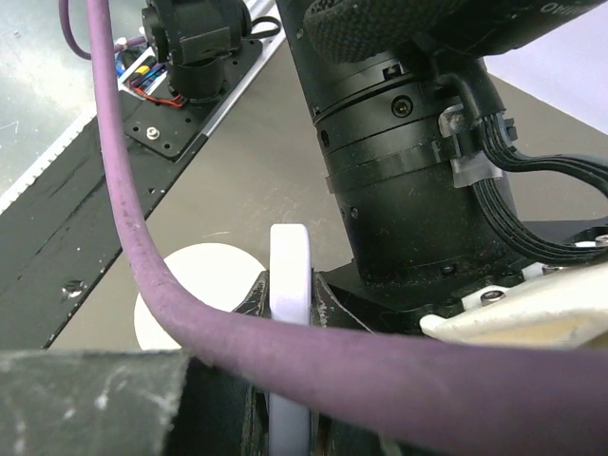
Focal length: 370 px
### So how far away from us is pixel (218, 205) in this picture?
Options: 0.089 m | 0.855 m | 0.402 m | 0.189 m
0.402 m

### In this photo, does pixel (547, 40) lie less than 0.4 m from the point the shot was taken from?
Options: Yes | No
No

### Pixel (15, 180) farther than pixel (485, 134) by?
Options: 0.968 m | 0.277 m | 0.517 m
0.277 m

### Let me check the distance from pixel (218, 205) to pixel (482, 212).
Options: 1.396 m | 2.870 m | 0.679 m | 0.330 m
0.330 m

